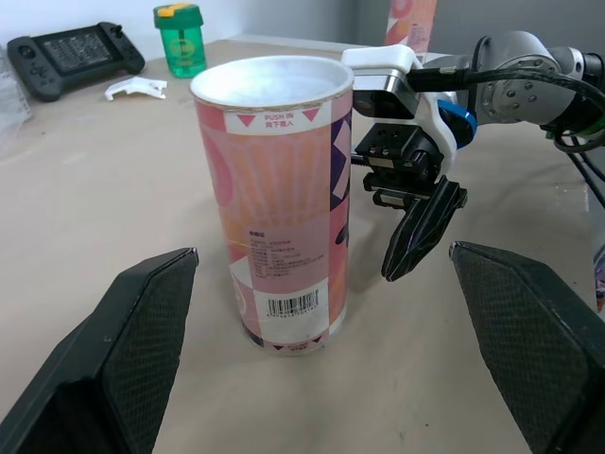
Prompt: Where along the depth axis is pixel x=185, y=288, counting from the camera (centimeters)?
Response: 9.5 centimeters

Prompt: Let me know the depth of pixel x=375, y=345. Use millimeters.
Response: 203 millimeters

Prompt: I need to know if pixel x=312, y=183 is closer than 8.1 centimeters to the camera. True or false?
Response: false

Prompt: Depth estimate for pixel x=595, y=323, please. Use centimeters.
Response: 6.1 centimeters

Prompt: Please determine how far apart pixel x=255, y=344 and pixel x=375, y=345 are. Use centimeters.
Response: 6.6 centimeters

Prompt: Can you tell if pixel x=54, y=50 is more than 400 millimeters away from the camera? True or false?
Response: true

